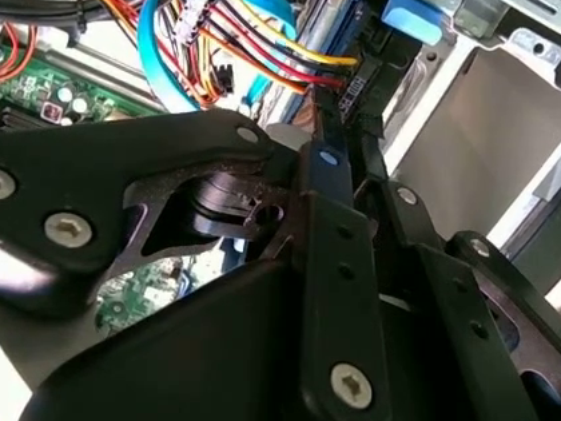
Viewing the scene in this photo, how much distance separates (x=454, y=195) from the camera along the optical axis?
249mm

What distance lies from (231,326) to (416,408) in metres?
0.03

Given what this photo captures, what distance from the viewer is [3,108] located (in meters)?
0.32

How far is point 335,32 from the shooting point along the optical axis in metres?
0.16

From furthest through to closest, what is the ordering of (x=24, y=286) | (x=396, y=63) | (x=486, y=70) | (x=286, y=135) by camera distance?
(x=486, y=70) > (x=396, y=63) > (x=286, y=135) > (x=24, y=286)

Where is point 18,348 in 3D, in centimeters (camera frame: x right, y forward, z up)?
(-3.1, 6.6, -1.6)

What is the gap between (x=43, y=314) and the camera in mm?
70

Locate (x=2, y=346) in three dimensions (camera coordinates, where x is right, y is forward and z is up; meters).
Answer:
(-0.033, 0.065, -0.016)

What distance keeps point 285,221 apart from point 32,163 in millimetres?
47

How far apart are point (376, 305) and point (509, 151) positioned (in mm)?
153

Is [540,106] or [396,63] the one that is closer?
[396,63]

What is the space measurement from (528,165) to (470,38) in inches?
2.21

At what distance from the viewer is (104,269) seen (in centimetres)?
7.1

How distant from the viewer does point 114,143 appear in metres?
0.09

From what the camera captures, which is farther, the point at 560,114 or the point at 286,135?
the point at 560,114

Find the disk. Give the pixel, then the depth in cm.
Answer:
(413, 15), 14.0 cm

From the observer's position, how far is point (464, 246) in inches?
4.71

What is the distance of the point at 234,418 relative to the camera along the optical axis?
0.06 m
